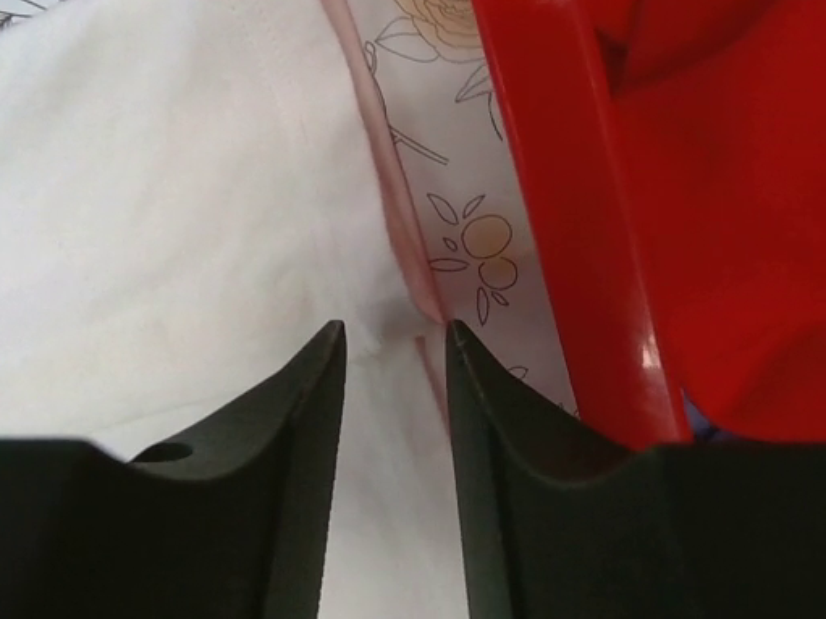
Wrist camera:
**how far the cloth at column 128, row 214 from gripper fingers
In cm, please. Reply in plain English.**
Straight-line range from the fingertips to the cloth at column 128, row 214: 8.0 cm.

